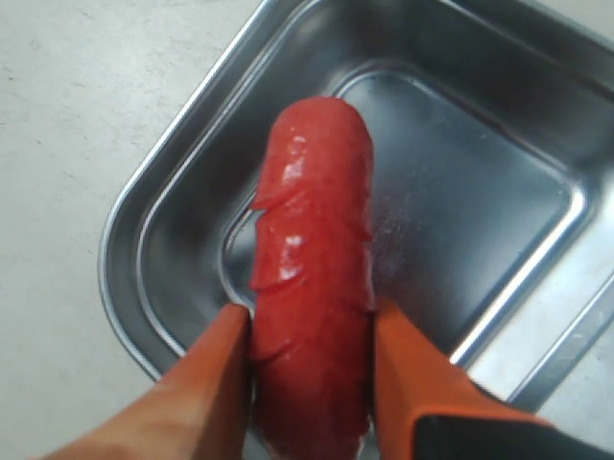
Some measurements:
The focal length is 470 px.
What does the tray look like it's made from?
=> Shiny metal
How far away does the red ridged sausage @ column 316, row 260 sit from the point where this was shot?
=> 3.9 inches
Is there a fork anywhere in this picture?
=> No, there is no fork in view.
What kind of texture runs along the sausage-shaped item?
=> Slanted ridges or cuts
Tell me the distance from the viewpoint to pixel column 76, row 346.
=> 8.9 inches
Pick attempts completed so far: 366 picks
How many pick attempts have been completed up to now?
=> 366 picks
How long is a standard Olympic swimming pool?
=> A standard Olympic swimming pool is 50 metres long.
